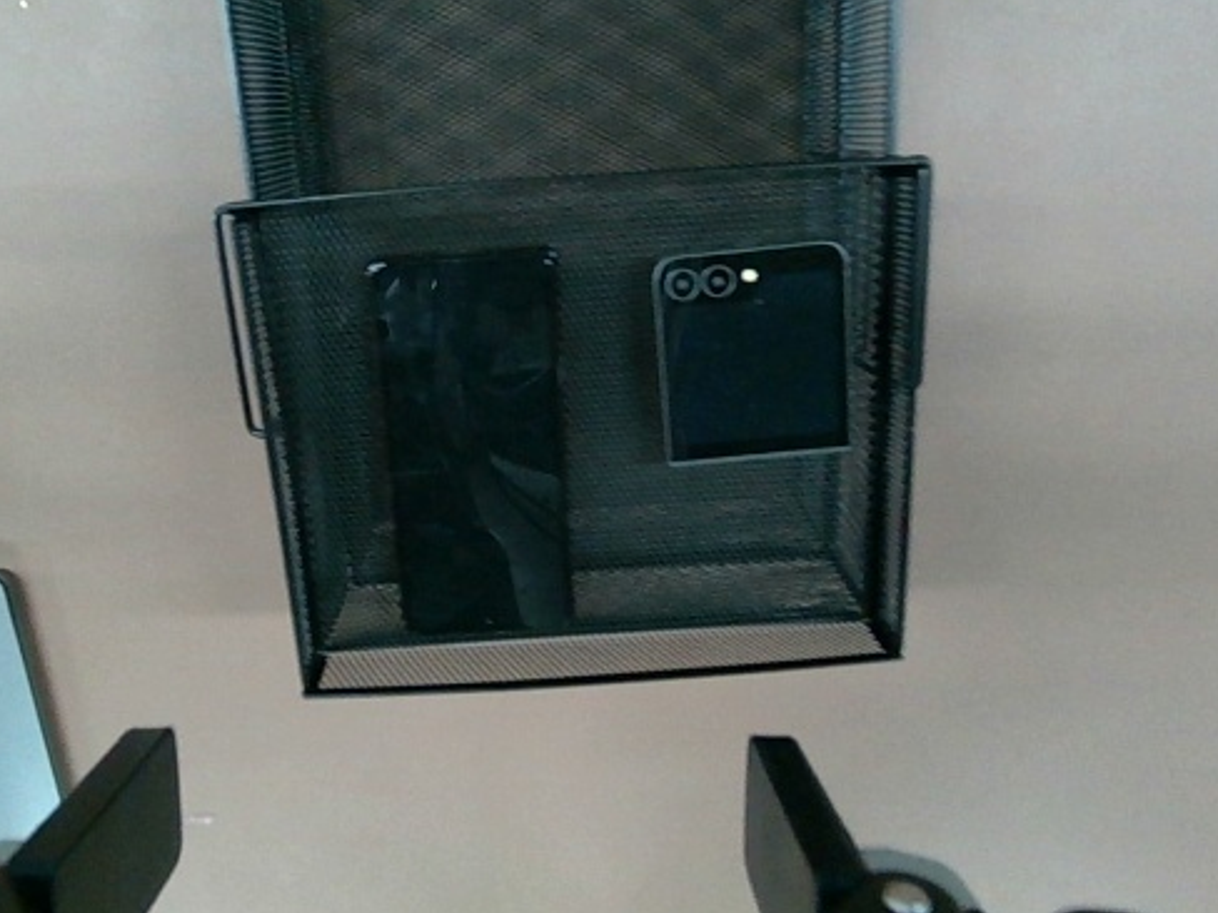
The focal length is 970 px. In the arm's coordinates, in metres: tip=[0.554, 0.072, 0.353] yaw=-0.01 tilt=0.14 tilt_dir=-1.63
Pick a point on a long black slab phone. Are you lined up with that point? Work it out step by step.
Long black slab phone: pixel (470, 442)
Going straight down, the gripper lands at: (505, 421)
Offset right in the image ≈ -0.014 m
Offset up in the image ≈ -0.008 m
Image right, in the arm's axes = (cos(yaw), sin(yaw)) = (cos(-0.01), sin(-0.01)) = (1.000, -0.010)
Image up, in the arm's axes = (-sin(yaw), cos(yaw)) = (0.010, 1.000)
Move = offset right × image right + offset up × image up = -0.014 × (1.000, -0.010) + (-0.008) × (0.010, 1.000) = (-0.014, -0.008) m
Goal = tip + move = (0.554, 0.072) + (-0.014, -0.008) = (0.540, 0.064) m
Distance to move = √((-0.014)² + (-0.008)²) = 0.016 m
Lined up (within 0.02 m)? 0.016 < 0.02, so yes
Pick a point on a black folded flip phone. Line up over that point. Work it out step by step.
Black folded flip phone: pixel (752, 355)
Going straight down, the gripper lands at: (505, 421)
Offset right in the image ≈ 0.094 m
Offset up in the image ≈ 0.026 m
Image right, in the arm's axes = (cos(yaw), sin(yaw)) = (cos(-0.01), sin(-0.01)) = (1.000, -0.010)
Image up, in the arm's axes = (-sin(yaw), cos(yaw)) = (0.010, 1.000)
Move = offset right × image right + offset up × image up = 0.094 × (1.000, -0.010) + 0.026 × (0.010, 1.000) = (0.094, 0.025) m
Goal = tip + move = (0.554, 0.072) + (0.094, 0.025) = (0.648, 0.097) m
Distance to move = √(0.094² + 0.025²) = 0.097 m
Lined up before moving (within 0.02 m)? 0.097 ≥ 0.02, so no
